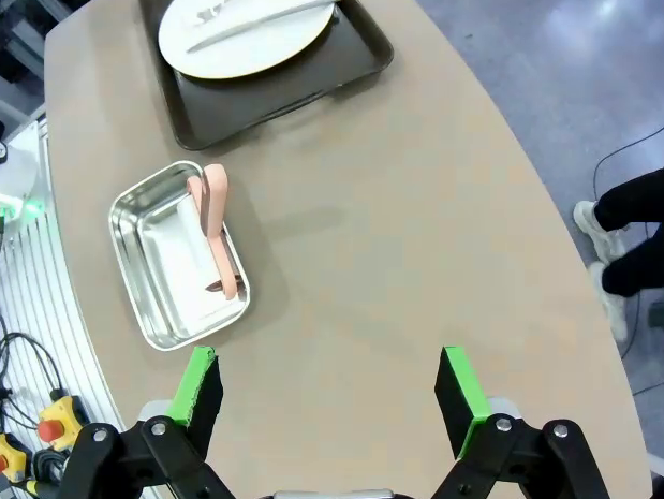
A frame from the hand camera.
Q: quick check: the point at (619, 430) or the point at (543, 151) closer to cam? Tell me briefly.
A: Pretty sure it's the point at (619, 430).
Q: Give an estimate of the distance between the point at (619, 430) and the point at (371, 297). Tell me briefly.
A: Approximately 14.6 inches.
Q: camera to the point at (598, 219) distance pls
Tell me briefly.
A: 44.9 inches or so.
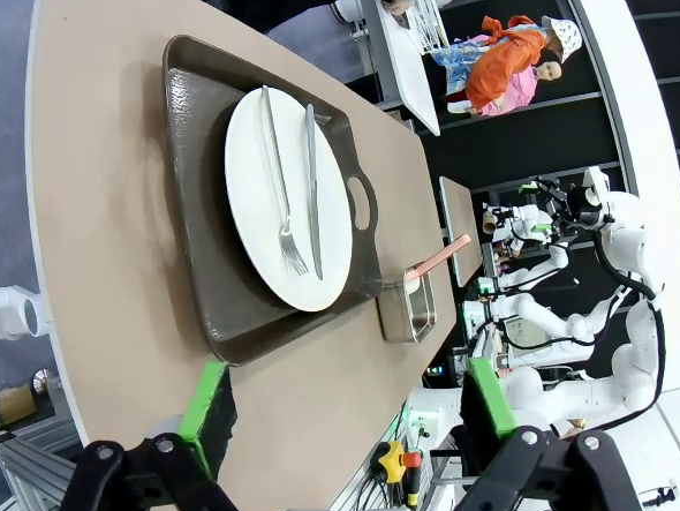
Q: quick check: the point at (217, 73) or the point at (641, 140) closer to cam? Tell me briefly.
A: Pretty sure it's the point at (217, 73).
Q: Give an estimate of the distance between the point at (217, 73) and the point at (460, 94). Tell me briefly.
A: Approximately 89.3 inches.
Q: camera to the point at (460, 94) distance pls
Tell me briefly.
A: 91.4 inches or so.
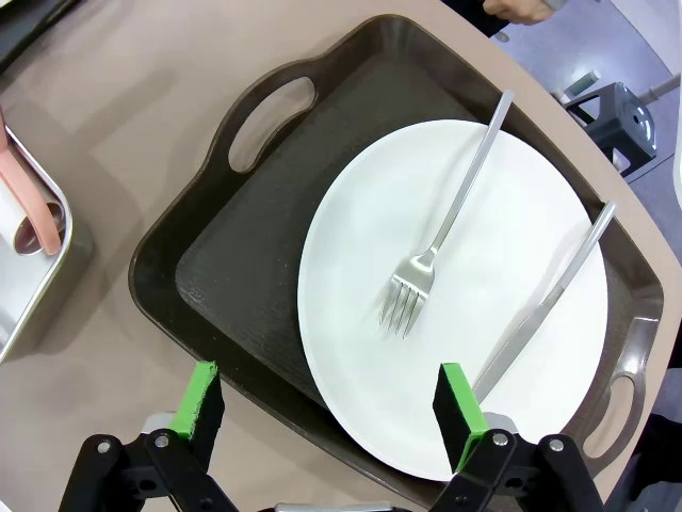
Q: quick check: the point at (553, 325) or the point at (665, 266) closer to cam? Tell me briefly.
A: Pretty sure it's the point at (553, 325).
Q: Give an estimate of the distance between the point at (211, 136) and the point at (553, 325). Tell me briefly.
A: Approximately 11.6 inches.
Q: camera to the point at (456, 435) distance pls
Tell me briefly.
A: 4.3 inches or so.
